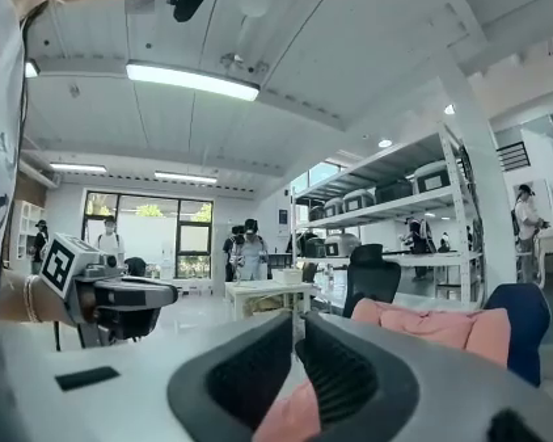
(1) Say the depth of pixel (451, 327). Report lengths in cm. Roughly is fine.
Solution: 50 centimetres
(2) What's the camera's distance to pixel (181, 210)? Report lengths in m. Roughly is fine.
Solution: 5.27 metres
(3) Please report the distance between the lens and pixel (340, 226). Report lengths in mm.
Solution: 2407 millimetres
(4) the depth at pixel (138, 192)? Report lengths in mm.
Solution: 4713 millimetres
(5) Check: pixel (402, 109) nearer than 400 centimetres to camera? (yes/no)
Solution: yes
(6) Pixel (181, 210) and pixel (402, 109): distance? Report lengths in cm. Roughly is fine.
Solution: 544 centimetres
